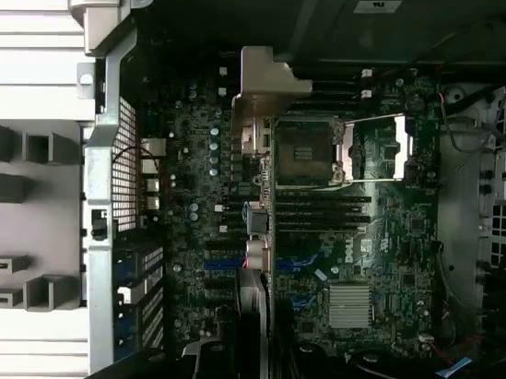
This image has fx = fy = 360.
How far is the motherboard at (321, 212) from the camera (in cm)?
37.8
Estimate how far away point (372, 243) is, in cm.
38.0
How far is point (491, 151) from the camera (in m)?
0.38
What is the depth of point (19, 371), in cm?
40.7
